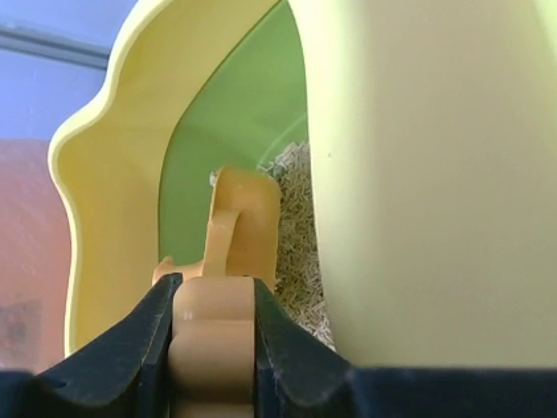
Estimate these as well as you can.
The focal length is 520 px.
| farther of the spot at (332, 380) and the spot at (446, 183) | The spot at (446, 183). |
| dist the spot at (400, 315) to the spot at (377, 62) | 0.051 meters. |
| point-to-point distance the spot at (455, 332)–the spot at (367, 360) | 0.017 meters. |
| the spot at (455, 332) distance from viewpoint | 0.099 meters. |
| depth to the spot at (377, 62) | 0.110 meters. |
